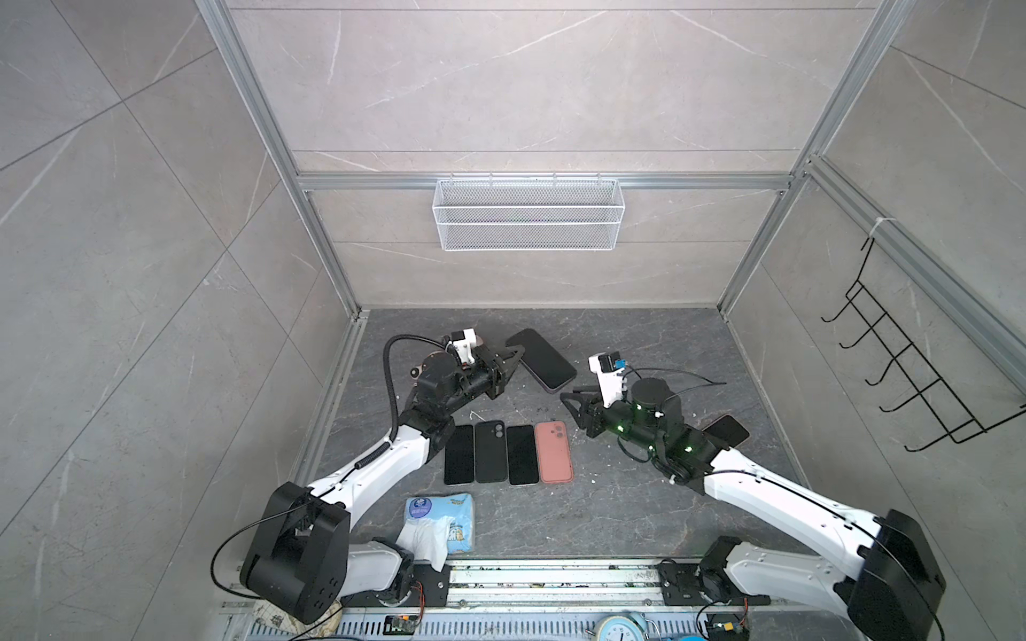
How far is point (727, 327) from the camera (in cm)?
125.4
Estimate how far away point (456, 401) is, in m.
0.675
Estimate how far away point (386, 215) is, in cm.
102.6
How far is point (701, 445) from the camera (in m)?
0.579
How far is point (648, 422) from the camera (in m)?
0.592
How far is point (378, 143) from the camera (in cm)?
88.2
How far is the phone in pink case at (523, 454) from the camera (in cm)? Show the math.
Real size ≈ 14.0 cm
Edge pixels: (523, 425), (523, 484)
Size in the image = 484 - 425 = 59 px
Focal length ≈ 390 px
Depth = focal length × real size / size in the image = 390 × 14.0 / 59 = 92.5 cm
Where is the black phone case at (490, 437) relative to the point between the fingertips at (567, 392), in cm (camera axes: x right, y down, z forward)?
-16.5, 13.3, 18.7
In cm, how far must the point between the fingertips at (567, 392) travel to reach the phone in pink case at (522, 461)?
24.1
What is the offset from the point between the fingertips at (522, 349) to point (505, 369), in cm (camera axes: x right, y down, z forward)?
-3.2, 3.5, -6.1
